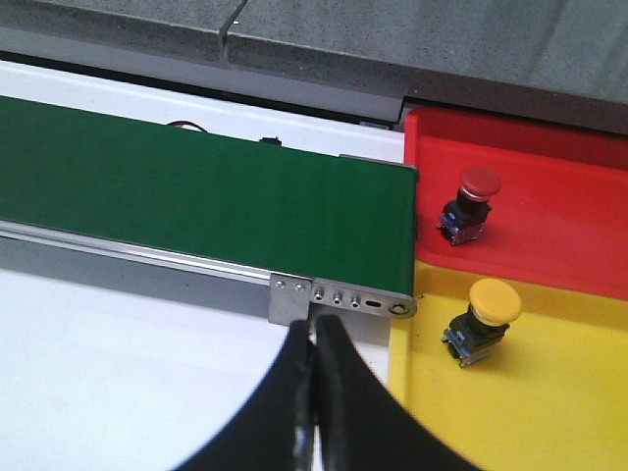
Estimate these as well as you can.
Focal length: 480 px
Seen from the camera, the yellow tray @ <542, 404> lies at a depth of 38.5 cm.
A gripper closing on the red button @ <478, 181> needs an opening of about 3.5 cm.
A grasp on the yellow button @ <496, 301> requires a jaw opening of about 3.5 cm.
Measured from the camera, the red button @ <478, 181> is 44.6 cm away.
